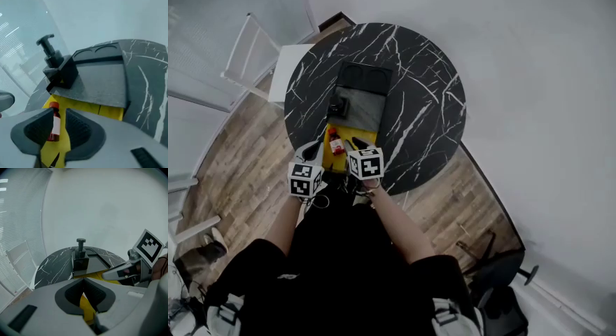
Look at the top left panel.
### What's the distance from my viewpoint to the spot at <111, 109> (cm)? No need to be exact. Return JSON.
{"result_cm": 18}

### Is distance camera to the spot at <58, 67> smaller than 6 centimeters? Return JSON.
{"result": false}

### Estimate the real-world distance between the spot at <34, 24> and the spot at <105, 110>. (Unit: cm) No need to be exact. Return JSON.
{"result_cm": 120}

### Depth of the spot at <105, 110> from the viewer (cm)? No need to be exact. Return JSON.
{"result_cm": 18}

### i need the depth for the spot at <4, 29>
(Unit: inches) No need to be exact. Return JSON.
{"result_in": 14}

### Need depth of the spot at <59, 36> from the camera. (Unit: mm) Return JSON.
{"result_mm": 887}

